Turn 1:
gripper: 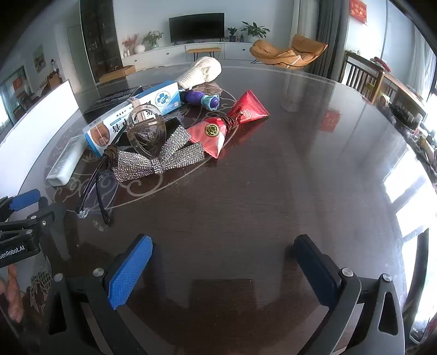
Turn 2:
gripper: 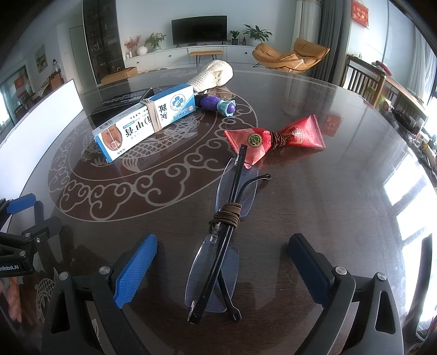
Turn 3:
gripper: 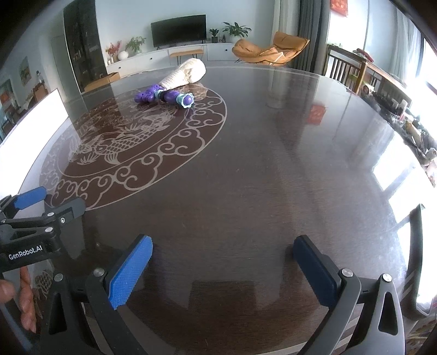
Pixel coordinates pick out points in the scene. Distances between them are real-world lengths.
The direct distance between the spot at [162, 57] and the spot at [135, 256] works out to 3.12 meters.
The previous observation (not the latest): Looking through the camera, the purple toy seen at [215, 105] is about 0.22 meters away.
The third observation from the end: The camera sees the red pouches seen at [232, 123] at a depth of 0.18 meters.
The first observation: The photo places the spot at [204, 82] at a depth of 0.29 meters.
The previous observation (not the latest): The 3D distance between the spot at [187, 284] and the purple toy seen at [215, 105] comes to 0.22 meters.
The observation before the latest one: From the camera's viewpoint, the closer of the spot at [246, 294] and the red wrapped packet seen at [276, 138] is the spot at [246, 294].
